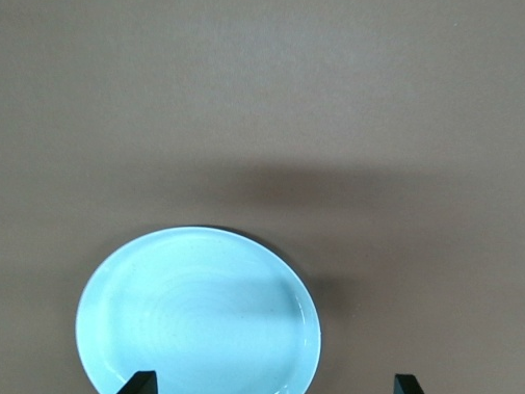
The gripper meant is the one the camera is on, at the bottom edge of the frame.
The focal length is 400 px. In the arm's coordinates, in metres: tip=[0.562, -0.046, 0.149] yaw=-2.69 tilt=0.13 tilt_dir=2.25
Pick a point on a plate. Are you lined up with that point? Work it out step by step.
Plate: pixel (201, 306)
Spot straight below the gripper: (284, 270)
Offset right in the image ~ -0.066 m
Offset up in the image ~ -0.030 m
Image right, in the arm's axes = (cos(yaw), sin(yaw)) = (cos(-2.69), sin(-2.69)) = (-0.900, -0.436)
Image up, in the arm's axes = (-sin(yaw), cos(yaw)) = (0.436, -0.900)
Move = offset right * image right + offset up * image up = -0.066 * (-0.900, -0.436) + (-0.030) * (0.436, -0.900) = (0.046, 0.056) m
Target = tip + move = (0.562, -0.046) + (0.046, 0.056) = (0.608, 0.010) m
Length of the move = sqrt(0.046**2 + 0.056**2) = 0.072 m
Lined up (within 0.02 m)? 0.072 >= 0.02, so no
